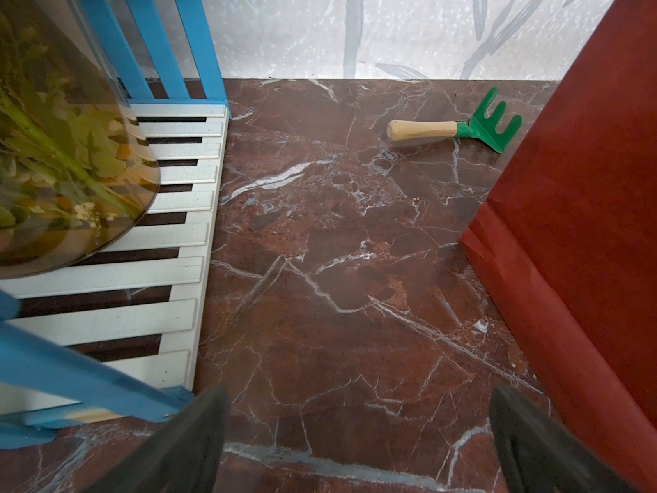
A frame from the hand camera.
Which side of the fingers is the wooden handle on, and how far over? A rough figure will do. Right 5 cm
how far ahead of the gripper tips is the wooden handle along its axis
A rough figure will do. 27 cm
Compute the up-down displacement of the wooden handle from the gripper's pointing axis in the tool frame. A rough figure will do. Up 5 cm
